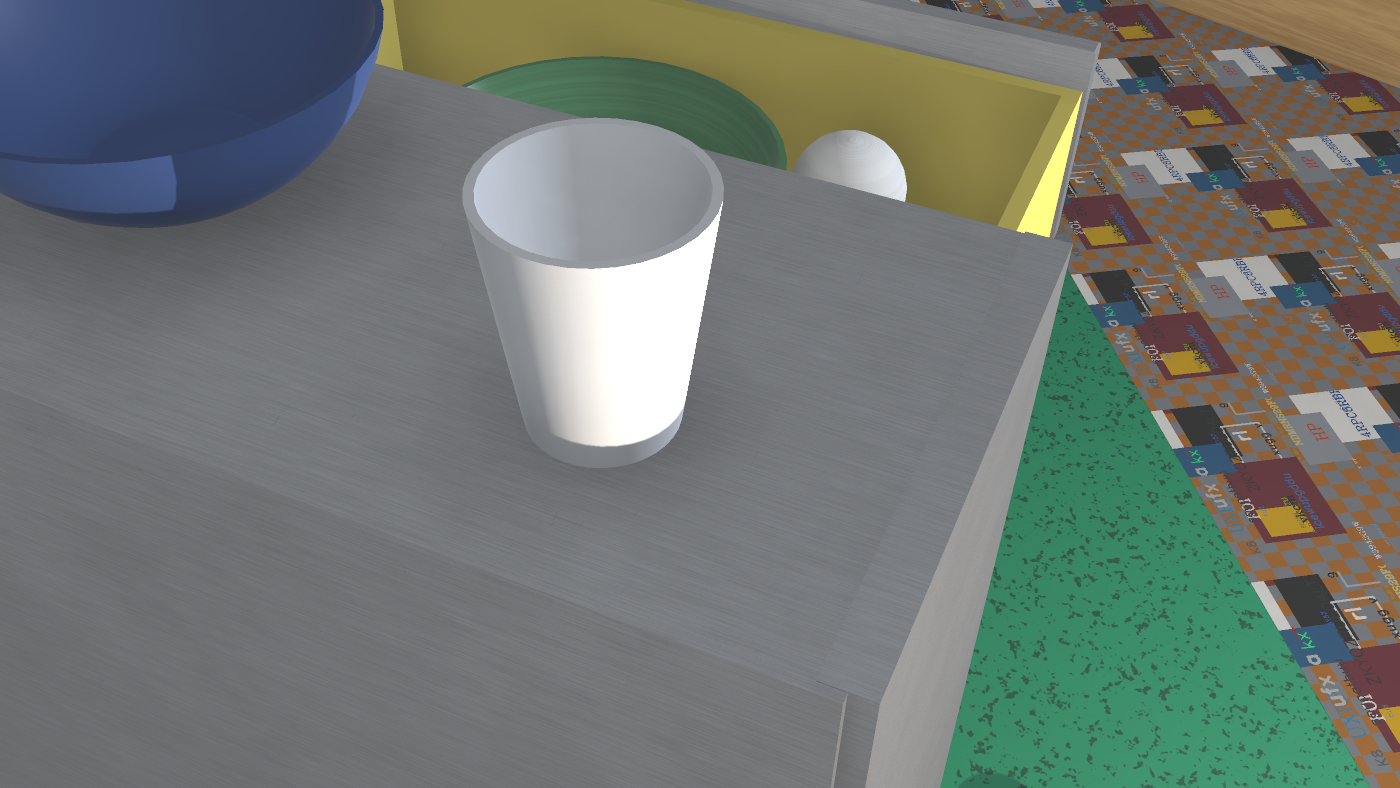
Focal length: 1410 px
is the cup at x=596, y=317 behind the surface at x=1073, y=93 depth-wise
No
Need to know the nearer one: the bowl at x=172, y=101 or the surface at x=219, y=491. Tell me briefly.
Should be the surface at x=219, y=491.
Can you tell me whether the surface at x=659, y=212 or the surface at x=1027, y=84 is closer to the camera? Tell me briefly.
The surface at x=659, y=212 is in front.
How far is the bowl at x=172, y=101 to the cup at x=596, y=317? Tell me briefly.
~10.7 inches
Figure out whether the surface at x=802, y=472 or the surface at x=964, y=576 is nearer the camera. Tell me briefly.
The surface at x=802, y=472 sits closer.
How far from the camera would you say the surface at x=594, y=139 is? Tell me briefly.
Approximately 15.8 inches.
